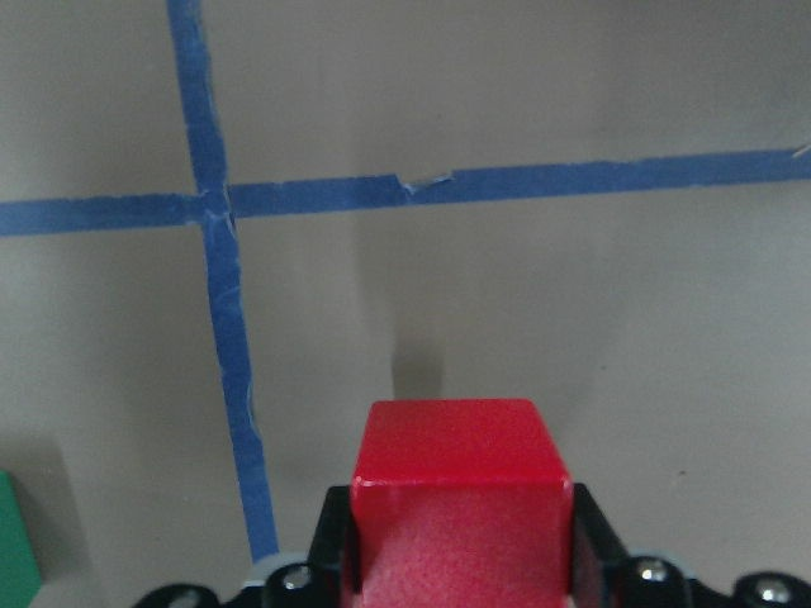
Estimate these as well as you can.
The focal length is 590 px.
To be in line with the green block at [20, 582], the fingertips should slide 14.2 cm left.
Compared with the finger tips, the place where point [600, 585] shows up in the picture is lower.
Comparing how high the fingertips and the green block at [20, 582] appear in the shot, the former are higher.
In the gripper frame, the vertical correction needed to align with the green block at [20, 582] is 3.8 cm down.
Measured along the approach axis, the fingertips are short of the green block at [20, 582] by 2.9 cm.
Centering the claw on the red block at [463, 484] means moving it 0.0 cm right and 2.0 cm up.
